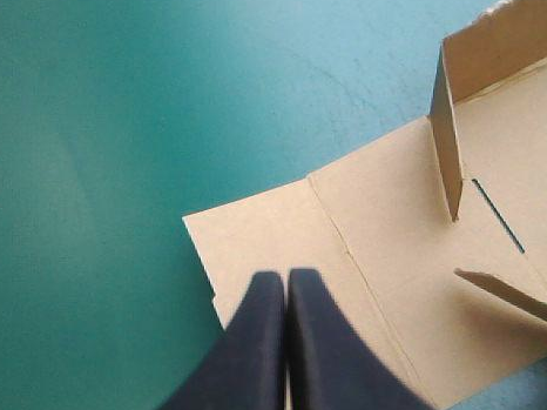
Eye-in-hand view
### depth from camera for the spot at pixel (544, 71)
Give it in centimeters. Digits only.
42.8

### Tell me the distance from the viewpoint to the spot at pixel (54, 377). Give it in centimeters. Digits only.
42.4

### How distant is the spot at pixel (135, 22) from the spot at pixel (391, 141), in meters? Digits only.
0.250

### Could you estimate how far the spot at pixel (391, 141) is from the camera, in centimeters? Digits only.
43.3

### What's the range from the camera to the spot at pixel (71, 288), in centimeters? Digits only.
44.2

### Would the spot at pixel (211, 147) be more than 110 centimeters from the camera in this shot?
Nope.

